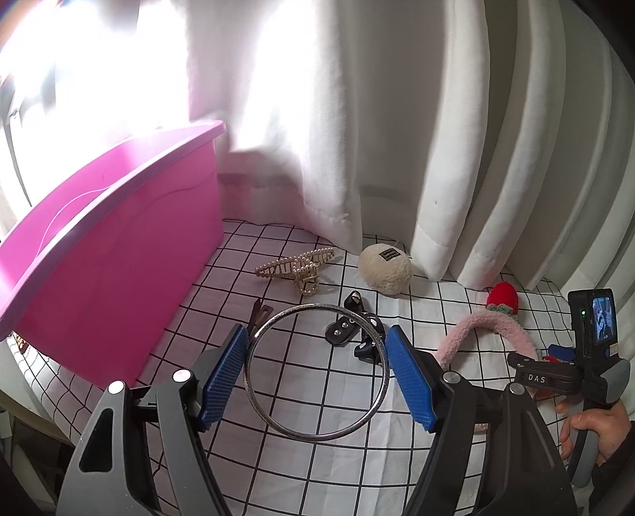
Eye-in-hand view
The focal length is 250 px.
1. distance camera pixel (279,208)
39.7 centimetres
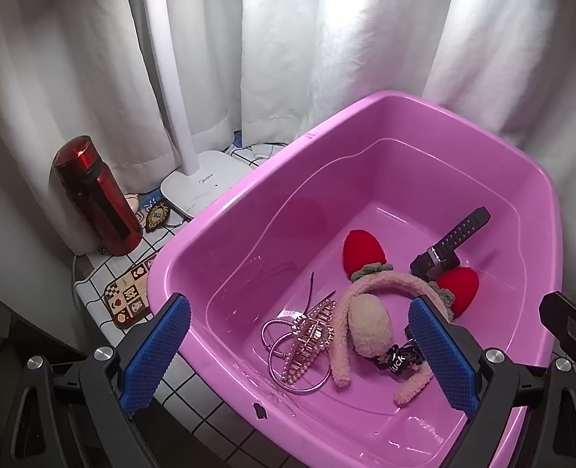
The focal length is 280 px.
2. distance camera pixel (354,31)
21.5 centimetres
